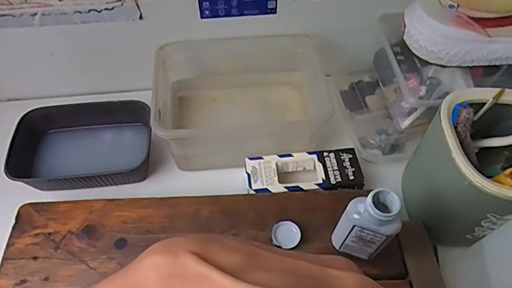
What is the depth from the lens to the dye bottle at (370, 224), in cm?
34.8
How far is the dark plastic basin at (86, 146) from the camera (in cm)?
49.0
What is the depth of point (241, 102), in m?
0.449
